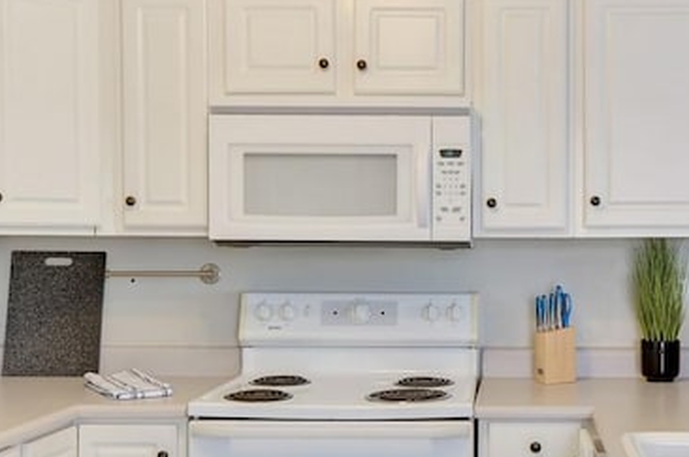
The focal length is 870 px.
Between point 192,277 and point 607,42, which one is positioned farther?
point 192,277

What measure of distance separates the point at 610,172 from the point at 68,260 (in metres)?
1.72

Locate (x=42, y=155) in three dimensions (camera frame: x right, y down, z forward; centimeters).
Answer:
(-84, -20, 258)

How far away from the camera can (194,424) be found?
2.24 m

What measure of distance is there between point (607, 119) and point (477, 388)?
85cm

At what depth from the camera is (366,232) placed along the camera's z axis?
243 centimetres

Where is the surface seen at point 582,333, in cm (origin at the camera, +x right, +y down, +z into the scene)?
(75, 33, 266)

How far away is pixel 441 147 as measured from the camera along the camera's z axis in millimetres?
2388

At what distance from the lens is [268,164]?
8.15ft

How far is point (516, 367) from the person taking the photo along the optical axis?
2.68 metres

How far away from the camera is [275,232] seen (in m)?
2.46

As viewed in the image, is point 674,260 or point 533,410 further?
point 674,260

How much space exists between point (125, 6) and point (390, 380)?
132 centimetres

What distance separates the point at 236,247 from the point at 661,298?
134 cm

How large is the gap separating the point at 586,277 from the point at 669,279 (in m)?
0.25

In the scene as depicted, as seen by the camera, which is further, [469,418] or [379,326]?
[379,326]

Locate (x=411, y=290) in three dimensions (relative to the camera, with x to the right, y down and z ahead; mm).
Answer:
(212, 196, 2731)

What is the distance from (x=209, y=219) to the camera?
98.4 inches

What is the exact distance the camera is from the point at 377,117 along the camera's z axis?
243cm

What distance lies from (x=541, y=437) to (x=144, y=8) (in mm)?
1625

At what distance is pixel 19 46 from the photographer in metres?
2.56
